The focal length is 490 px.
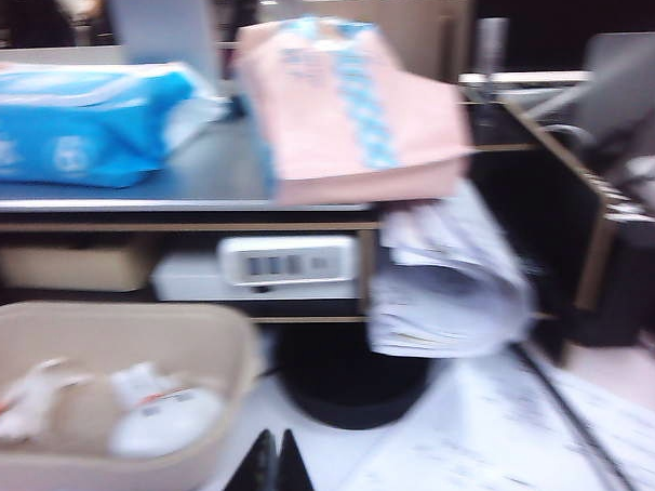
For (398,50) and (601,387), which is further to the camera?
(398,50)

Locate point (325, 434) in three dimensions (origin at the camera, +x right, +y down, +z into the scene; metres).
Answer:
(-0.001, 0.106, 0.276)

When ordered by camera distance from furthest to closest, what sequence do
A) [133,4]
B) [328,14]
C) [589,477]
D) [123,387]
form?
[328,14] > [133,4] > [123,387] > [589,477]

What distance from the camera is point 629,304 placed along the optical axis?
11.55 inches

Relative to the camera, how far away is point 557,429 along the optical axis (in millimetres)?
274

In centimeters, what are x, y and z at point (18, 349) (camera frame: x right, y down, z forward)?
(-19.2, 6.5, 30.7)

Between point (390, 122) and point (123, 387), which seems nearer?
point (390, 122)

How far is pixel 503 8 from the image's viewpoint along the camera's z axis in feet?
2.641

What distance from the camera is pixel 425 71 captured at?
17.57 inches

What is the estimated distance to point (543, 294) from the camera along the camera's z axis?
0.293 m

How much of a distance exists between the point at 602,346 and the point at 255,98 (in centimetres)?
26.0

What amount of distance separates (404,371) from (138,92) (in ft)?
0.758

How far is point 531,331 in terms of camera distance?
34.5 cm

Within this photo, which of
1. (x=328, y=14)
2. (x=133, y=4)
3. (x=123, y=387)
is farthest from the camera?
(x=328, y=14)

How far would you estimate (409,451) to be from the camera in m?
0.265

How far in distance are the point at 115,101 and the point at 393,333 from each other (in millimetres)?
206

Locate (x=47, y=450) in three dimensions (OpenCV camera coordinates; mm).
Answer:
(-153, 112, 268)

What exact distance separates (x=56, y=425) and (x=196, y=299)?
0.105m

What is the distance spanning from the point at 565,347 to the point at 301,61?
23.6cm

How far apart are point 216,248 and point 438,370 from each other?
16.7cm

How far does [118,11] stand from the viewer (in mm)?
364

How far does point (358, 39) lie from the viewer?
300 millimetres

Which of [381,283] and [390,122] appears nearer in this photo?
[390,122]
